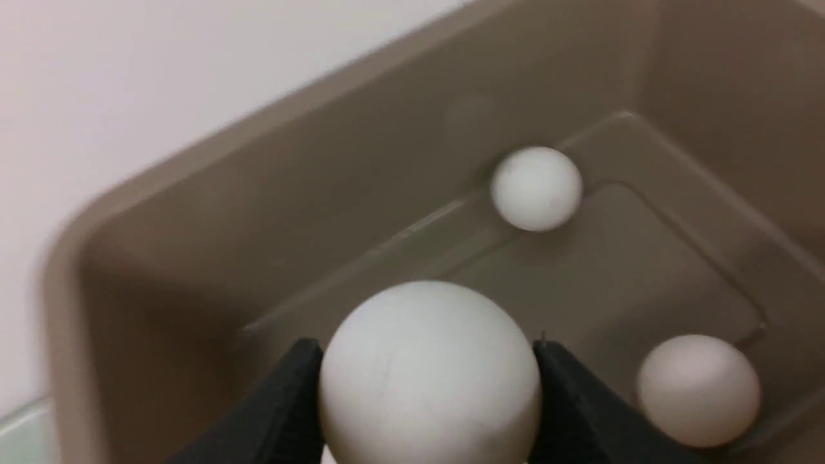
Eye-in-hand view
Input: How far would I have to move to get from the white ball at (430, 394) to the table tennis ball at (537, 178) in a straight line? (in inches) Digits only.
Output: 8
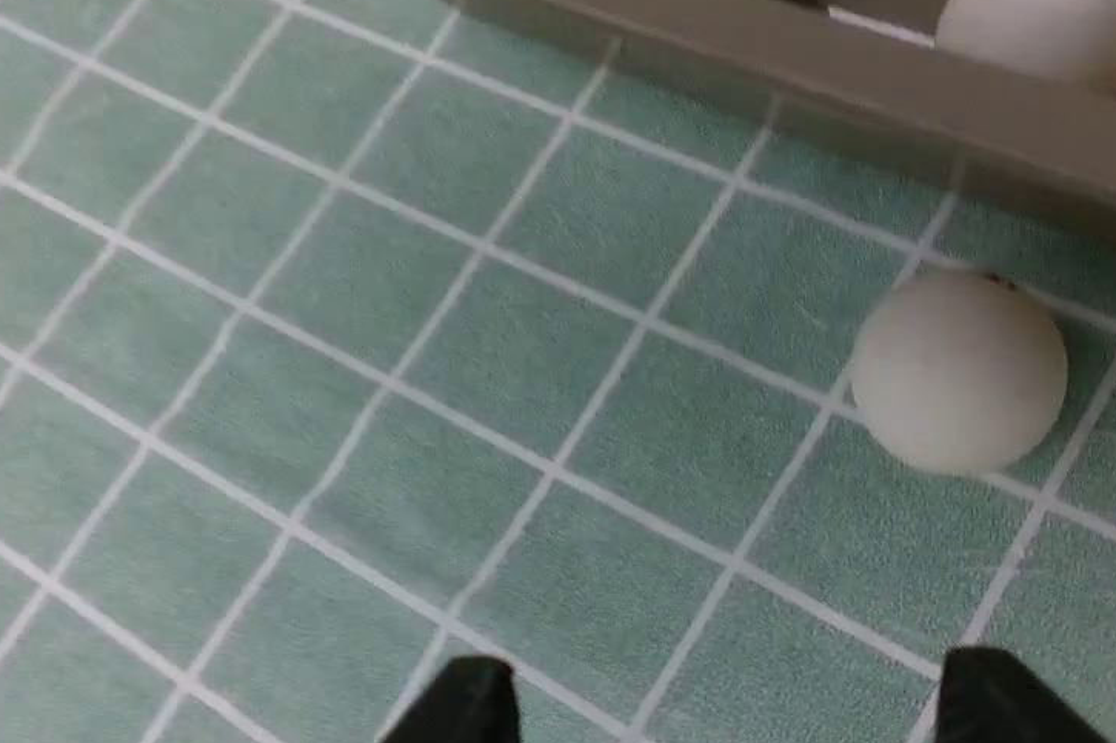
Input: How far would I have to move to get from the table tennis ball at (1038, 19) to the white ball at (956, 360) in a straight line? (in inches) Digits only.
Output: 2
